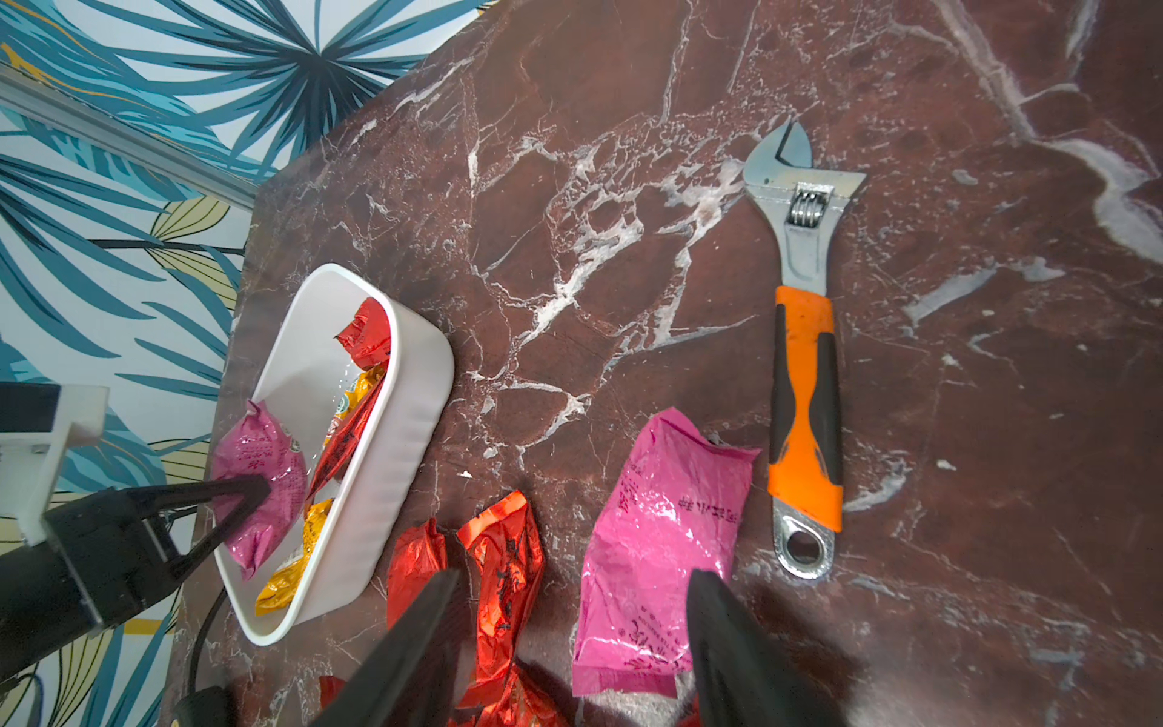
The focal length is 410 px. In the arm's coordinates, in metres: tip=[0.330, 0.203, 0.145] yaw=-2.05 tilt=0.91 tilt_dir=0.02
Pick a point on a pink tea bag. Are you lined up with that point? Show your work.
Pink tea bag: at (668, 521)
Where the gripper would land if lowered straight down: (689, 548)
Error right in the image ≈ -0.008 m
Error up in the image ≈ 0.011 m
Image right, in the arm's axes = (cos(yaw), sin(yaw)) = (cos(-2.05), sin(-2.05)) = (-0.461, -0.887)
Image up, in the arm's axes = (-sin(yaw), cos(yaw)) = (0.887, -0.461)
Move = error right × image right + error up × image up = -0.008 × (-0.461, -0.887) + 0.011 × (0.887, -0.461) = (0.013, 0.002) m
Goal = tip + move = (0.330, 0.203) + (0.013, 0.002) = (0.343, 0.205) m
Length of the move = √(0.013² + 0.002²) = 0.013 m
Lined up (within 0.02 m)? 0.013 < 0.02, so yes
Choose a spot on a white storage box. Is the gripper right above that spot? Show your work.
White storage box: at (309, 372)
Where the gripper would land if lowered straight down: (689, 548)
Error right in the image ≈ -0.339 m
Error up in the image ≈ 0.118 m
Image right, in the arm's axes = (cos(yaw), sin(yaw)) = (cos(-2.05), sin(-2.05)) = (-0.461, -0.887)
Image up, in the arm's axes = (-sin(yaw), cos(yaw)) = (0.887, -0.461)
Move = error right × image right + error up × image up = -0.339 × (-0.461, -0.887) + 0.118 × (0.887, -0.461) = (0.261, 0.246) m
Goal = tip + move = (0.330, 0.203) + (0.261, 0.246) = (0.591, 0.449) m
Length of the move = √(0.261² + 0.246²) = 0.359 m
Lined up (within 0.02 m)? 0.359 ≥ 0.02, so no
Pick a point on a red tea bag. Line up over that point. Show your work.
Red tea bag: at (498, 536)
Where the gripper would land if lowered straight down: (689, 548)
Error right in the image ≈ -0.125 m
Error up in the image ≈ -0.003 m
Image right, in the arm's axes = (cos(yaw), sin(yaw)) = (cos(-2.05), sin(-2.05)) = (-0.461, -0.887)
Image up, in the arm's axes = (-sin(yaw), cos(yaw)) = (0.887, -0.461)
Move = error right × image right + error up × image up = -0.125 × (-0.461, -0.887) + (-0.003) × (0.887, -0.461) = (0.055, 0.112) m
Goal = tip + move = (0.330, 0.203) + (0.055, 0.112) = (0.385, 0.315) m
Length of the move = √(0.055² + 0.112²) = 0.125 m
Lined up already (within 0.02 m)? 0.125 ≥ 0.02, so no
